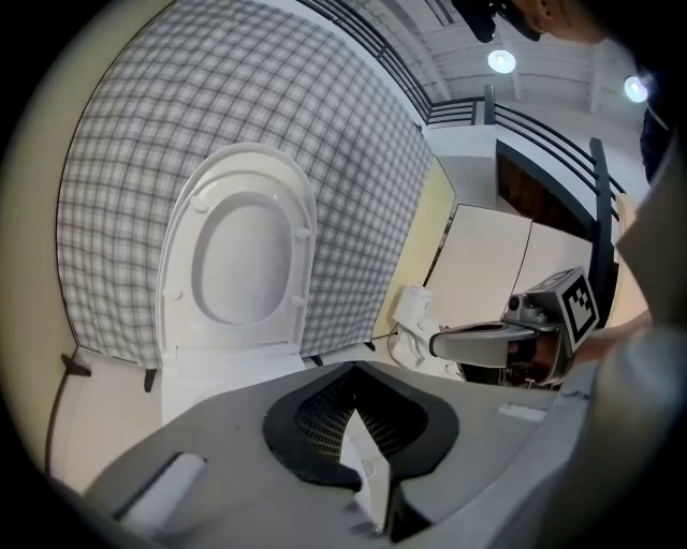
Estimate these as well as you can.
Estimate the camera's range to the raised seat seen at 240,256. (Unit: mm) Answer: Its depth is about 369 millimeters.
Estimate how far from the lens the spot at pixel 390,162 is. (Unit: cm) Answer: That's 81.2 centimeters.
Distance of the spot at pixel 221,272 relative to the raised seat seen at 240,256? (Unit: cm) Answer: Around 6.3 centimeters.
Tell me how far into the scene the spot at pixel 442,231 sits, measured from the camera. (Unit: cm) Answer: Maybe 155.2 centimeters.
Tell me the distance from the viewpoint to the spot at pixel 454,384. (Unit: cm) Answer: About 6.1 centimeters from the camera.
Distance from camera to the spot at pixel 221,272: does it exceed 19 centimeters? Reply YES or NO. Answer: YES
